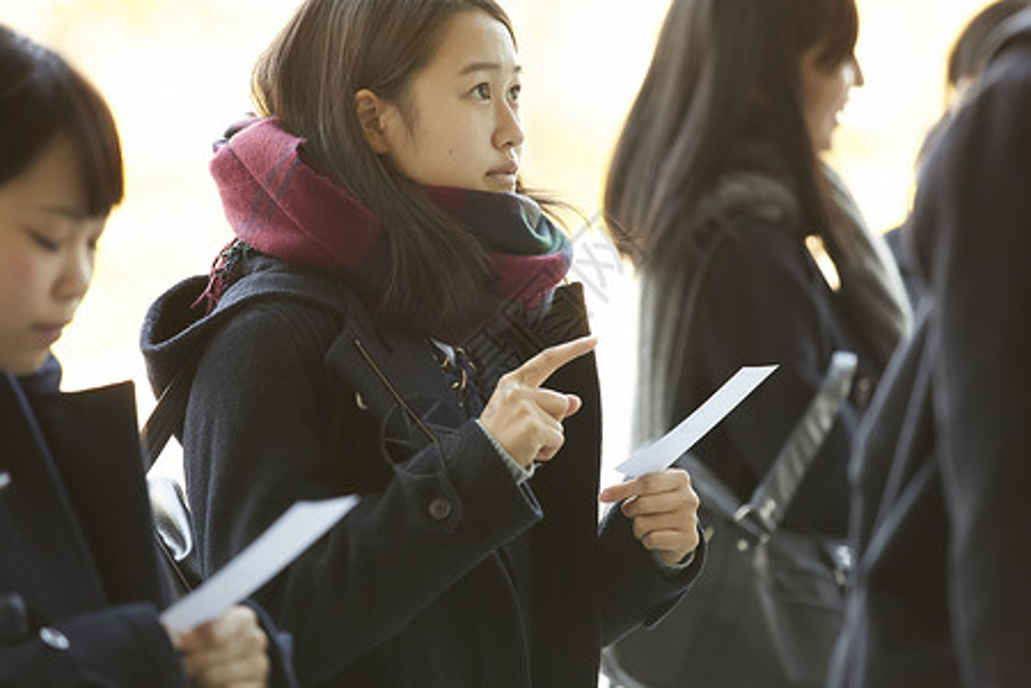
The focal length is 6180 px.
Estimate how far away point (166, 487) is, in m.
6.10
